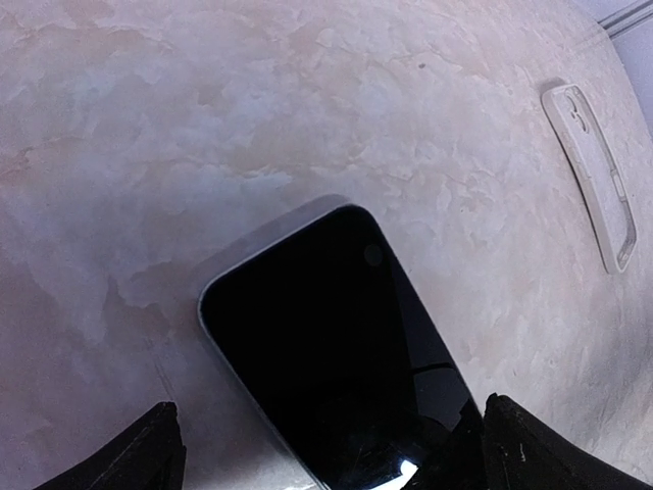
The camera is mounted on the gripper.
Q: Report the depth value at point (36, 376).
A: 8.2 cm
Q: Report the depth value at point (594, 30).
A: 35.8 cm
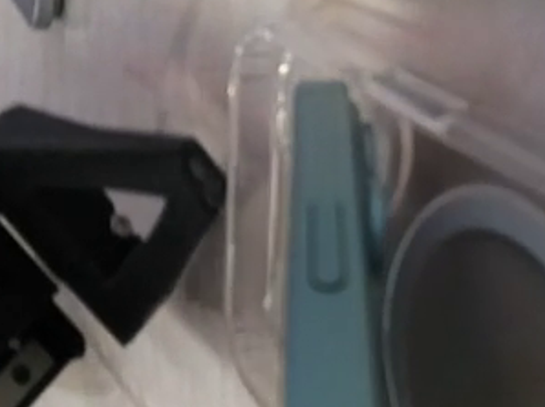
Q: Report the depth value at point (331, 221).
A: 9.4 cm
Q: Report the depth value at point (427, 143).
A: 13.9 cm
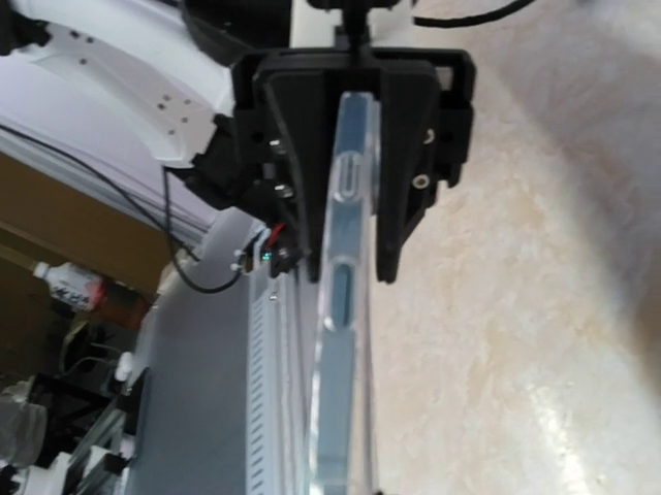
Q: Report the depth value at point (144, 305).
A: 103.3 cm
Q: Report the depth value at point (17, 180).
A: 148.5 cm
